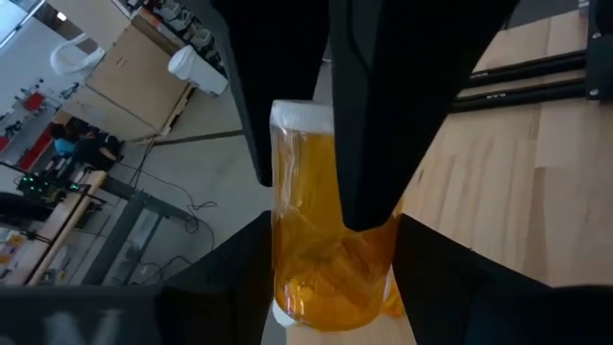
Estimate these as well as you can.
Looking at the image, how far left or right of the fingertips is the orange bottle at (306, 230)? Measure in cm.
Left 1.0cm.

